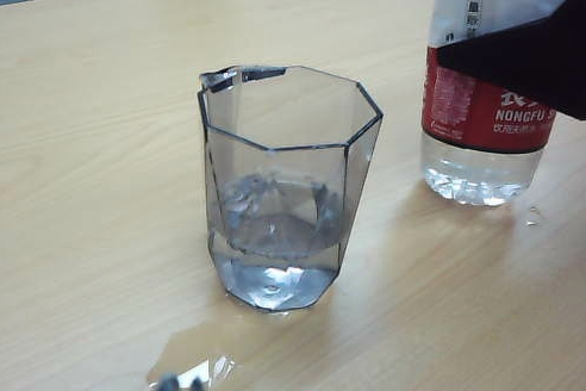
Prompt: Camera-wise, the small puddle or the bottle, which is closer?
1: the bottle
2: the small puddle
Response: 2

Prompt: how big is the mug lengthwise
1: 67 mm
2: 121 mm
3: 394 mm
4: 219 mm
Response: 2

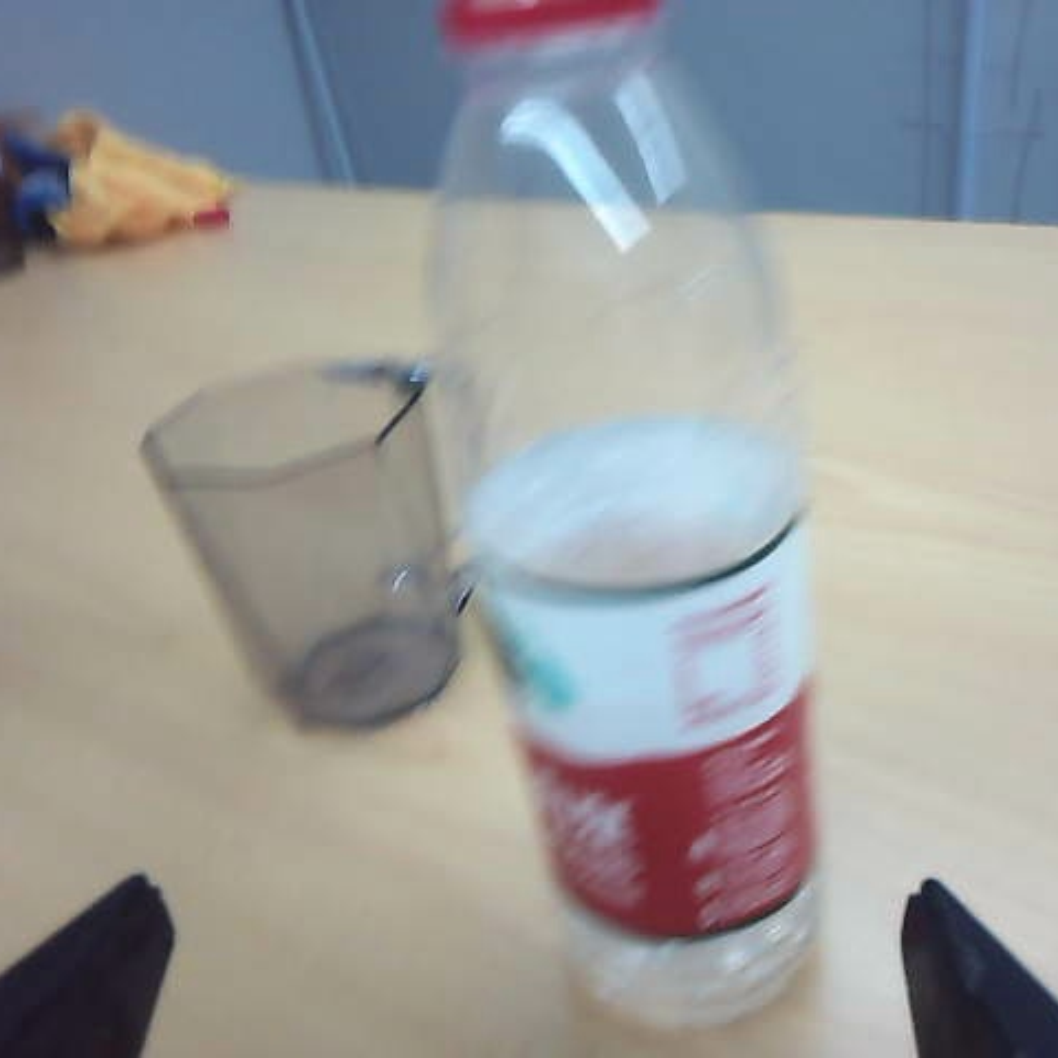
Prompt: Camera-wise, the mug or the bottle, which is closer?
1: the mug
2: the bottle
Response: 2

